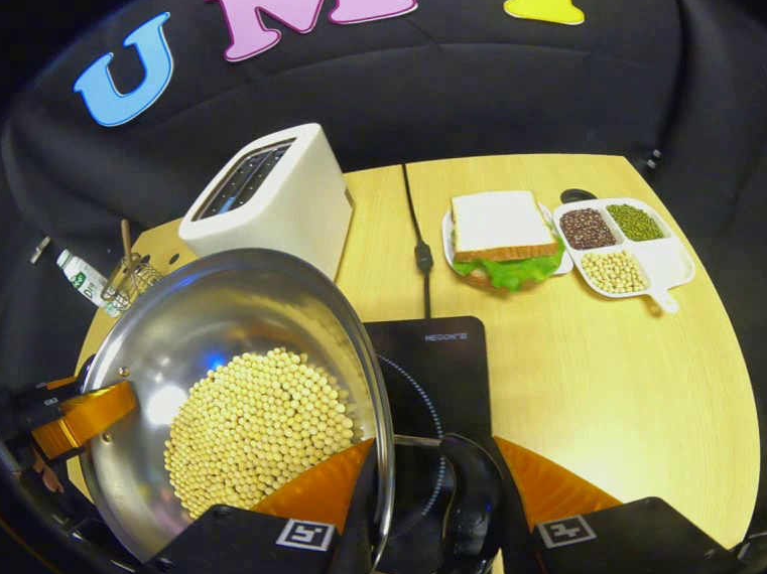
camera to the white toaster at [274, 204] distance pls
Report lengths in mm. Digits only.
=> 251
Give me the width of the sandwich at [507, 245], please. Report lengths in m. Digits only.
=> 0.108
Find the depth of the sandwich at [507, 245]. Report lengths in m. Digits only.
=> 0.296
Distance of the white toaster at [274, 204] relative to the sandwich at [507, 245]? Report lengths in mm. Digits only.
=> 217
